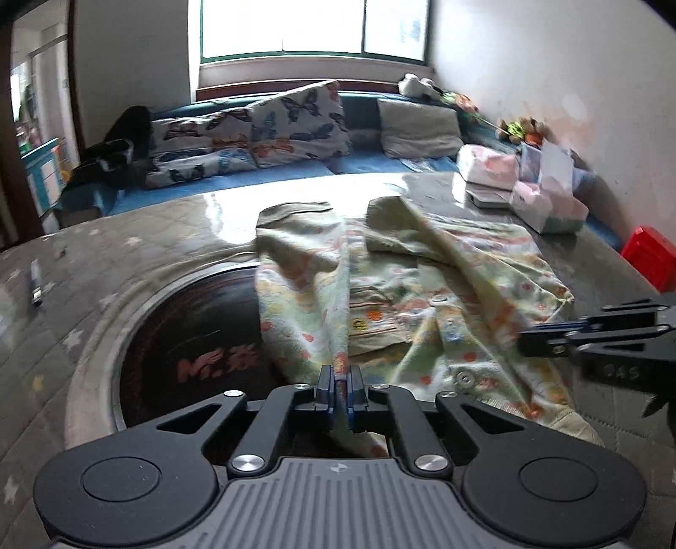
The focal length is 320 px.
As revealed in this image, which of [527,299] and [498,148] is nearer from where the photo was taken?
[527,299]

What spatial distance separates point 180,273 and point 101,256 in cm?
14.9

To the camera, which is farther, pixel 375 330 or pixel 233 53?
pixel 233 53

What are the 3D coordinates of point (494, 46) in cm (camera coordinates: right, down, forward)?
(116.8, -190.6, 160.0)

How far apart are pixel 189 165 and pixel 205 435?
65.74 inches

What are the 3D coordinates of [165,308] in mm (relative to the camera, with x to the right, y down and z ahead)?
(-165, 10, 267)

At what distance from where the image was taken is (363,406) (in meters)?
0.099

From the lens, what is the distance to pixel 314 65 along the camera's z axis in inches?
80.99

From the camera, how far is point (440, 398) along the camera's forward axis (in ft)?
0.310

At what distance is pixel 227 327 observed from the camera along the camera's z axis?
25.5 centimetres

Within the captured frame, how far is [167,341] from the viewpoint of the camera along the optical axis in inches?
9.36

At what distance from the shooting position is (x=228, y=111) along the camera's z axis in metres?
1.460

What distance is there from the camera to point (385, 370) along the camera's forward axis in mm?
222

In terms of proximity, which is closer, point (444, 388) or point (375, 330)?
point (444, 388)

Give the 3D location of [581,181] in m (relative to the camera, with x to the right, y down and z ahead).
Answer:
(1.290, -0.621, 1.237)

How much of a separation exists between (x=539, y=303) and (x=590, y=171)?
1.732 m

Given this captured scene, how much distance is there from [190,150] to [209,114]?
24.5 centimetres

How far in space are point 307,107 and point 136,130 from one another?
1000mm

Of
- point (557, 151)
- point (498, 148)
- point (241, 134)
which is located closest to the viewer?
point (557, 151)

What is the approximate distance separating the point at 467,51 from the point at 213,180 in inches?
90.18

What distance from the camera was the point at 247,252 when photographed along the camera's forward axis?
1.104 feet

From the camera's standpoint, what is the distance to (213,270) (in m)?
0.312

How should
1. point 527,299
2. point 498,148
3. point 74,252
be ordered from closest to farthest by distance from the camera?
point 527,299, point 74,252, point 498,148
